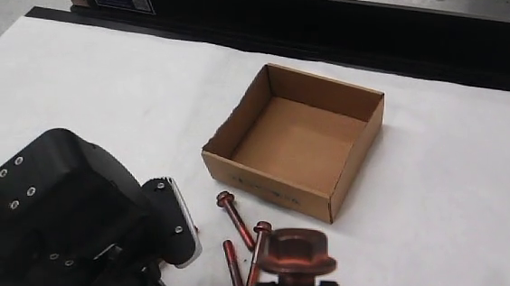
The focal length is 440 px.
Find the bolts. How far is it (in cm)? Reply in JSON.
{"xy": [237, 221], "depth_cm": 45.5}
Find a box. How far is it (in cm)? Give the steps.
Pixel: (271, 189)
Edges: (233, 109), (363, 162)
Apparent size = sqrt((363 - 233)^2 + (162 - 109)^2) = 140 px
Real size ≈ 15.6 cm
Depth = focal length * real size / apparent size = 440 * 15.6 / 140 = 49.0 cm
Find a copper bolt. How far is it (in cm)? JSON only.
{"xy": [297, 255], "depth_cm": 10.6}
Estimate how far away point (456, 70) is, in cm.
56.3
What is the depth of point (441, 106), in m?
0.528
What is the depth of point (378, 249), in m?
0.437
